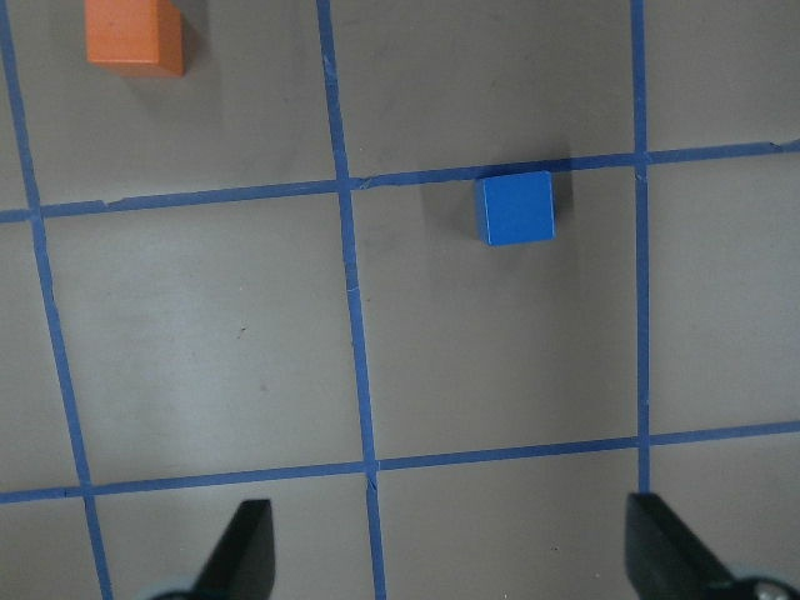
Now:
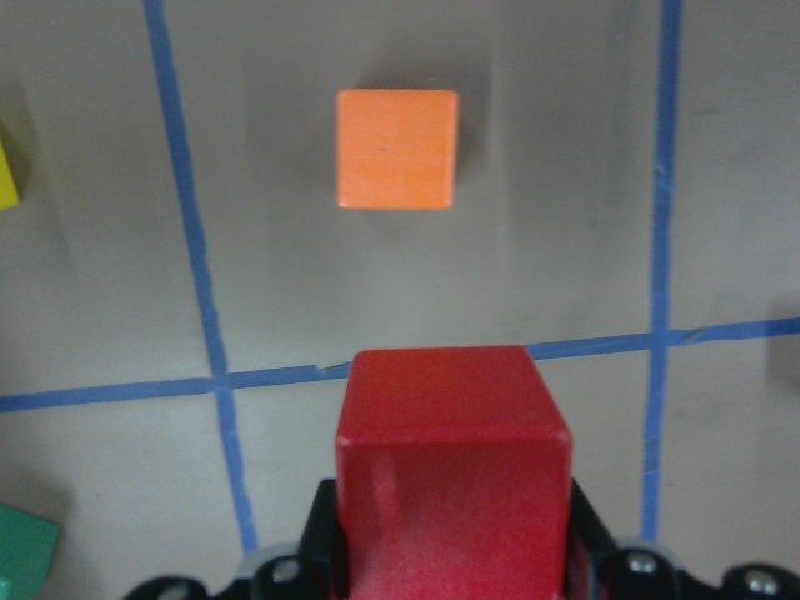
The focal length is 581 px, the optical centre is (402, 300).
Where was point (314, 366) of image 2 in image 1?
[101, 201]
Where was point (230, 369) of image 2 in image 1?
[41, 202]
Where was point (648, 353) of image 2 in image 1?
[337, 194]
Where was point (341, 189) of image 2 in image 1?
[89, 50]
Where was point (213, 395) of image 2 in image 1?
[29, 223]
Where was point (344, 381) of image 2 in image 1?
[122, 214]
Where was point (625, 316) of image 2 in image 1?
[317, 166]
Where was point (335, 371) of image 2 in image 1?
[116, 206]
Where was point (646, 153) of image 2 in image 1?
[317, 49]
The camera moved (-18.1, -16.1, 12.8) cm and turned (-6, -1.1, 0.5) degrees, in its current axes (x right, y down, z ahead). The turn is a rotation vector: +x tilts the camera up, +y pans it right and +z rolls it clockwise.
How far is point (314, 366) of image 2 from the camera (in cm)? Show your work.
Same point in image 1: (101, 201)
Lens distortion: small
Corrected for the turn = (101, 201) rotated by (6, 1.1, -0.5) degrees = (107, 141)
Disparity in y = 141 - 366 = -225 px
Pixels from centre = 141 - 300 = -159 px
Depth = (focal length * move down - pixels from centre * move ahead) / disparity = (581 * (-16.1) - (-159) * 12.8) / (-225) = (-9354.1 - (-2035.2)) / (-225) = -7318.9 / (-225) = 32.5 cm
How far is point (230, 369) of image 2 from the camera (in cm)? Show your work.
Same point in image 1: (41, 202)
Lens distortion: small
Corrected for the turn = (41, 202) rotated by (6, 1.1, -0.5) degrees = (47, 143)
Disparity in y = 143 - 369 = -226 px
Pixels from centre = 143 - 300 = -157 px
Depth = (focal length * move down - pixels from centre * move ahead) / disparity = (581 * (-16.1) - (-157) * 12.8) / (-226) = (-9354.1 - (-2009.6)) / (-226) = -7344.5 / (-226) = 32.5 cm
